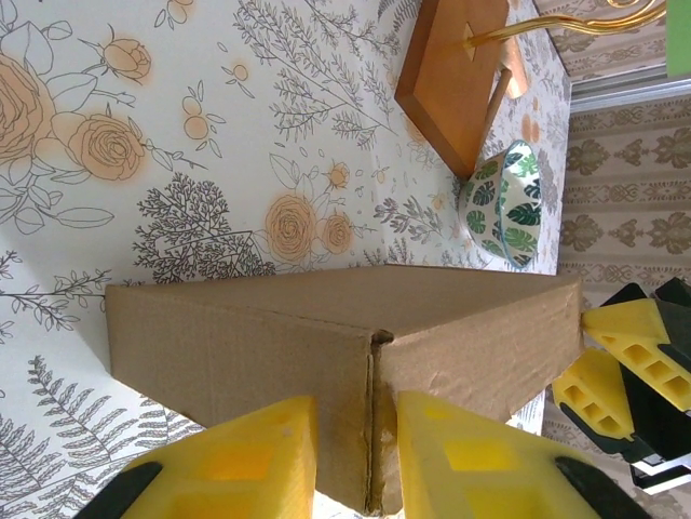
The spot at pixel column 428, row 121 is further than the spot at pixel column 272, row 97 by how much?
=> Depth-wise, the spot at pixel column 428, row 121 exceeds the spot at pixel column 272, row 97 by 10.5 centimeters.
does the spot at pixel column 145, row 327 exceed 10 centimeters in distance from the camera
Reply YES or NO.
=> YES
How far does the spot at pixel column 434, row 225 lie from the point of view of this shot?
=> Measured from the camera, the spot at pixel column 434, row 225 is 38.5 centimeters away.
Which one is more distant from the lens: the spot at pixel column 89, row 327 or the spot at pixel column 407, row 81?
=> Out of the spot at pixel column 89, row 327 and the spot at pixel column 407, row 81, the one further from the camera is the spot at pixel column 407, row 81.
Give the depth of the spot at pixel column 56, row 209 relative to the camera.
=> The depth of the spot at pixel column 56, row 209 is 16.1 centimeters.
